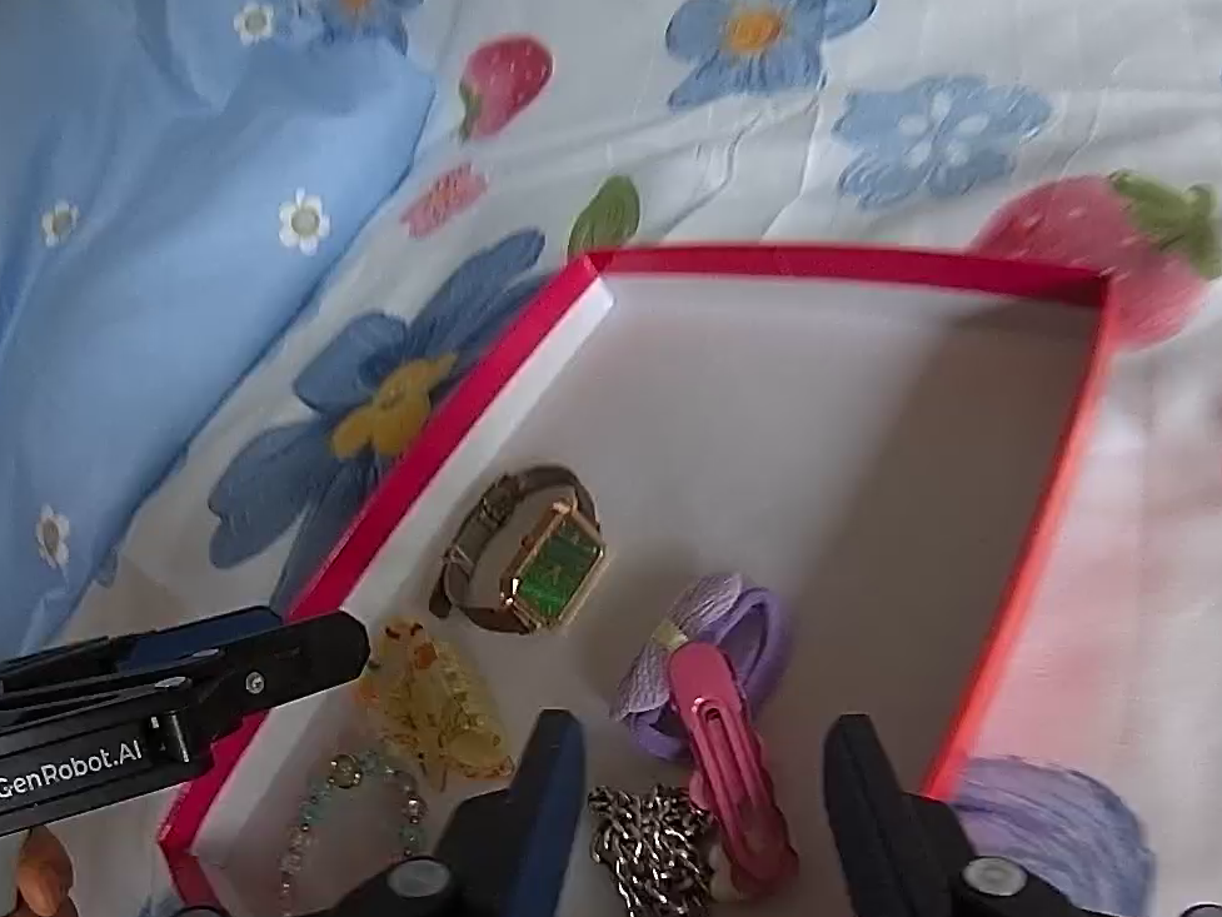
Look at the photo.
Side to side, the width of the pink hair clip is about 17 mm.
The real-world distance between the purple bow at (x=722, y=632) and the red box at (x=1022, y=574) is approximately 74 mm.
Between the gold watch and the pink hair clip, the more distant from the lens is the gold watch.
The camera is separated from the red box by 145 mm.
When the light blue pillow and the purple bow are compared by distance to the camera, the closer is the purple bow.
